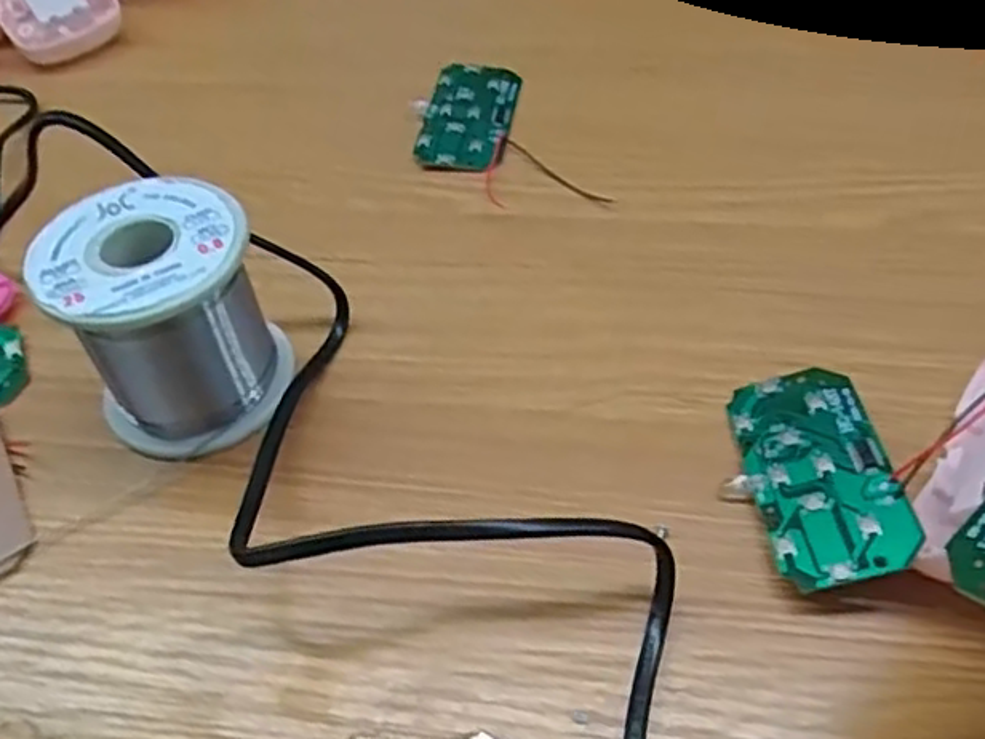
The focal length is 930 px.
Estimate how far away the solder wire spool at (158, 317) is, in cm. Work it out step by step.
Edges: (95, 193), (244, 440)
Actual span ≈ 9.0 cm
Span in pixels = √((244 - 95)² + (440 - 193)²) = 288 px
Depth = focal length × actual span / span in pixels = 930 × 9.0 / 288 = 29.1 cm
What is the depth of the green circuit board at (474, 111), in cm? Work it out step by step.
Edges: (481, 65), (454, 170)
Actual span ≈ 4.8 cm
Span in pixels = √((481 - 454)² + (170 - 65)²) = 108 px
Depth = focal length × actual span / span in pixels = 930 × 4.8 / 108 = 41.3 cm
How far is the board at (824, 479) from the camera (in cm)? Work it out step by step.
Edges: (766, 379), (865, 580)
Actual span ≈ 6.4 cm
Span in pixels = √((865 - 766)² + (580 - 379)²) = 224 px
Depth = focal length × actual span / span in pixels = 930 × 6.4 / 224 = 26.6 cm
